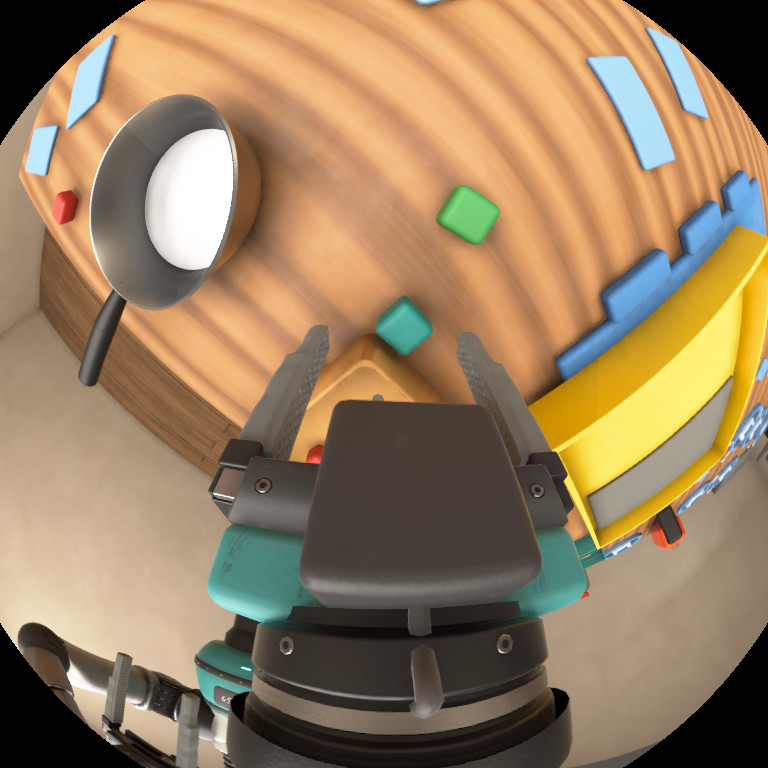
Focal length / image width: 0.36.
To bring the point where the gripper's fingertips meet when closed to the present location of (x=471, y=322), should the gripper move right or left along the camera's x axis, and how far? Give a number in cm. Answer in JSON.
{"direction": "right", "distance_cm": 5.9}

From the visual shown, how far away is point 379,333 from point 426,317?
34 millimetres

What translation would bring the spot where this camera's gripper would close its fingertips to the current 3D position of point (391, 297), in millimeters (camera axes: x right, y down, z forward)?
(-1, -33, 18)

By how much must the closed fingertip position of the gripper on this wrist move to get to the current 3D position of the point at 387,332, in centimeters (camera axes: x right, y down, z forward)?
(-0.4, -0.6, 0.8)

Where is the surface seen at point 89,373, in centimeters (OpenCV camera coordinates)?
(-24.2, -0.9, 12.9)

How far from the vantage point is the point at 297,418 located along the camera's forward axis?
107 millimetres

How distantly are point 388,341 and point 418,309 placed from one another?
0.029 meters

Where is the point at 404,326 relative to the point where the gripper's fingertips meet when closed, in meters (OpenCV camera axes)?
(0.007, -0.009, 0.005)

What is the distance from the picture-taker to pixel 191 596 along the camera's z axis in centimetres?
100.6

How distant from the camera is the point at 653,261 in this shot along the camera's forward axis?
13.0cm

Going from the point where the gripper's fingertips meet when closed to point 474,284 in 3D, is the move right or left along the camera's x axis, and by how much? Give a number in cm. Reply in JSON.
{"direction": "right", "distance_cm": 5.7}

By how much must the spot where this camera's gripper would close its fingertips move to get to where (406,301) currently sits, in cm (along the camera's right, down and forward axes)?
(0.8, -2.5, 0.2)

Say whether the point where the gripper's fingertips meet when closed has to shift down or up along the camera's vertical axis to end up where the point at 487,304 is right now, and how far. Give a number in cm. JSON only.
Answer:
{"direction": "up", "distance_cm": 3.1}

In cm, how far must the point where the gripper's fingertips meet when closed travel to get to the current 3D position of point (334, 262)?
6.8

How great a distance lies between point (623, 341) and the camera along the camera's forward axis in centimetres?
17.1

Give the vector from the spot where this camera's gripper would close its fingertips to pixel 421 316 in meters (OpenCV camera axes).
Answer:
(0.018, -0.016, 0.004)

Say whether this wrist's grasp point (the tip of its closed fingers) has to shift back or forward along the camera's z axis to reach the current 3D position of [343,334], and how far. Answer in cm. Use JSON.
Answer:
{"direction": "forward", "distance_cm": 3.5}

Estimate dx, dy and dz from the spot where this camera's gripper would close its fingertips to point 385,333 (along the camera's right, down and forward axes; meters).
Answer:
(-0.005, -0.005, 0.008)

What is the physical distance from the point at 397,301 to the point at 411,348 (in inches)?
1.30

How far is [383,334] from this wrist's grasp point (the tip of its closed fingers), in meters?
0.012
